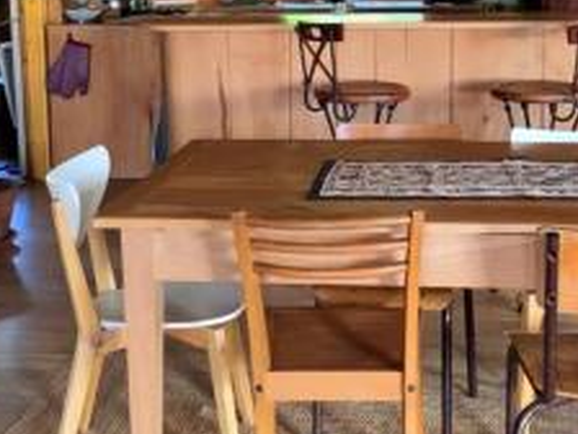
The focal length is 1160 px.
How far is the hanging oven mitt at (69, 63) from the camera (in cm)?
619.1
